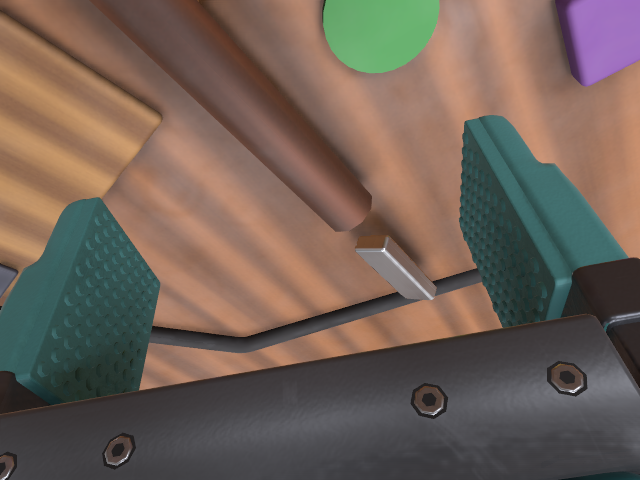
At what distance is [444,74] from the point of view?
0.881ft

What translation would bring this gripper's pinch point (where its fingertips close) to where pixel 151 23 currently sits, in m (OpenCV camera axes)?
(-0.066, -0.087, 0.071)

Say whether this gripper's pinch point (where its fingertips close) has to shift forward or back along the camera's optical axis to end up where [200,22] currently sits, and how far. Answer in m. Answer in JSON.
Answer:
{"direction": "forward", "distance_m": 0.080}

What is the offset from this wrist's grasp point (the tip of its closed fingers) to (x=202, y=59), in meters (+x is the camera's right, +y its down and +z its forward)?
(-0.047, -0.076, 0.085)

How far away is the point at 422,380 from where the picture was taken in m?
0.063

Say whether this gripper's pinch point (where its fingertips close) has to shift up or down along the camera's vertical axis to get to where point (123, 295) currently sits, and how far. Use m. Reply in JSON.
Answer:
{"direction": "down", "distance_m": 0.023}

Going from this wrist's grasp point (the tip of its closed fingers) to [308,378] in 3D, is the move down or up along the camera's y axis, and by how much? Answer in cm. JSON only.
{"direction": "down", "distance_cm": 2.8}

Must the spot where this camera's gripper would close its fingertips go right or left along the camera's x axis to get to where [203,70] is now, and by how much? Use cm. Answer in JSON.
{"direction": "left", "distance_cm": 4.8}

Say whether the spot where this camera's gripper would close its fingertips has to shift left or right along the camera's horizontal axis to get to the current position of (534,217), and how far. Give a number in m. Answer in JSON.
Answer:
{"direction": "right", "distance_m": 0.049}

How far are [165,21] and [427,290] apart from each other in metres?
0.257

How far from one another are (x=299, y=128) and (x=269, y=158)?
0.078 feet

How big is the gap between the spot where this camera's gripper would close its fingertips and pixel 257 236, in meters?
0.223

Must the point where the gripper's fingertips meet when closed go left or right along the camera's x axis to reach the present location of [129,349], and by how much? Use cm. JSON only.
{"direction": "left", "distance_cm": 4.2}

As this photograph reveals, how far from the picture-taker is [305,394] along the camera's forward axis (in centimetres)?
6.5

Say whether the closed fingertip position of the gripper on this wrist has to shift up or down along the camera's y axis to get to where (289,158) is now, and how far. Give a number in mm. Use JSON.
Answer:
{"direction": "up", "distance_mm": 38}

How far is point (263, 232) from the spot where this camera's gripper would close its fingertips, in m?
0.219

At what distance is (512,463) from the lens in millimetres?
54

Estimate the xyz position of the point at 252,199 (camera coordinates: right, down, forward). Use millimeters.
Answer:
(-47, -28, 324)

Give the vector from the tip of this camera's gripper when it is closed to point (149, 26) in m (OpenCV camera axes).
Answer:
(-0.067, -0.086, 0.072)
